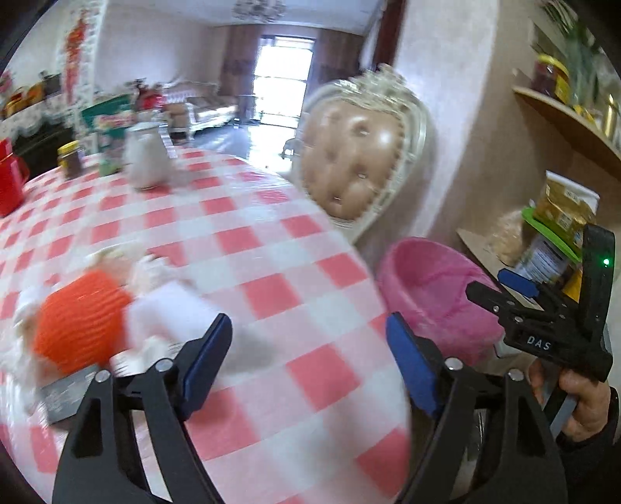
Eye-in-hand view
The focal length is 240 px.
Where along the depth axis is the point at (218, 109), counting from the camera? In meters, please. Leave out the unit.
3.704
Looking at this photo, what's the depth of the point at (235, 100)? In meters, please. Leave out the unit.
4.438
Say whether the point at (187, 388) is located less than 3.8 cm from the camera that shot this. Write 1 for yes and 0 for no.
0
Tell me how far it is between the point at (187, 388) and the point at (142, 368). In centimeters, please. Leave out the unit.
11.2
